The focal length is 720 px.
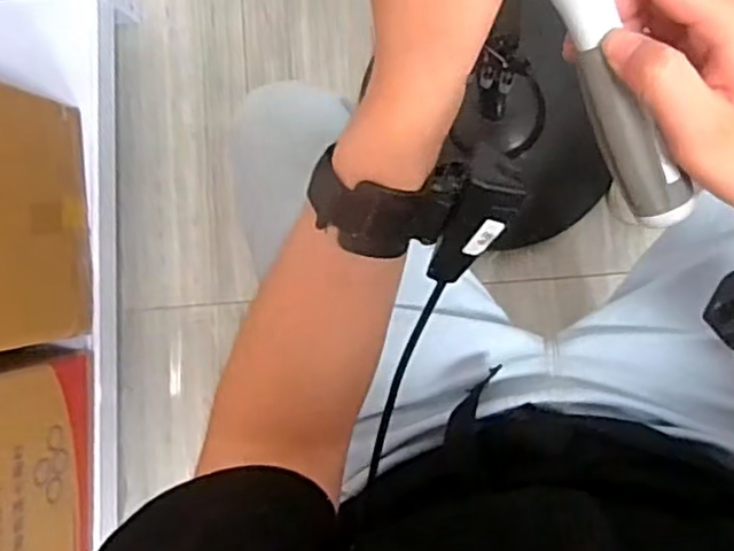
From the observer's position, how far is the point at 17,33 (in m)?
1.111

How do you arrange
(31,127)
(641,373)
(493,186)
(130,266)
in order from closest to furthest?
(493,186)
(641,373)
(31,127)
(130,266)

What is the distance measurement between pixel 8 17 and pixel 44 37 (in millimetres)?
75

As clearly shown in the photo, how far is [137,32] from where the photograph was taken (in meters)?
1.228

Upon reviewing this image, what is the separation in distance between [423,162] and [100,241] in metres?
0.883

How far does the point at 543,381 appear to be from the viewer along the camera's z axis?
0.572 meters

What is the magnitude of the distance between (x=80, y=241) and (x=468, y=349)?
0.681 metres

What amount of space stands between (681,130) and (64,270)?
0.946 m

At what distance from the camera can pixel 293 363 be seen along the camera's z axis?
1.170 feet

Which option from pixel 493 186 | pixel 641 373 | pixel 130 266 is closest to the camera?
pixel 493 186

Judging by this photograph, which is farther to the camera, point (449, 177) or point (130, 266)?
point (130, 266)

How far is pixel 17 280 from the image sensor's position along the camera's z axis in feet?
3.170

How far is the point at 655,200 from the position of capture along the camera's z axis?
0.283 m

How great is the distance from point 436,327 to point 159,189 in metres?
0.761

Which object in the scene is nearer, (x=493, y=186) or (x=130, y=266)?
(x=493, y=186)

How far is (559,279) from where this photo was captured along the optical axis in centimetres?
112.2

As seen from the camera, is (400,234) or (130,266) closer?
(400,234)

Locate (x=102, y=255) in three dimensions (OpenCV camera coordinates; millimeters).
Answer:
(-371, -34, 1113)

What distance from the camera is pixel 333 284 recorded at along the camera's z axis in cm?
34.7

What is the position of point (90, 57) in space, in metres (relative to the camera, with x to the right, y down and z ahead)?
(-0.393, -0.320, 1.095)

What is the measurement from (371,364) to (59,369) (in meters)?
0.760

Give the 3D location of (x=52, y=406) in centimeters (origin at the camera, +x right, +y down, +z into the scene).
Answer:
(-38.4, 15.9, 99.4)

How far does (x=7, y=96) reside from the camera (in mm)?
920
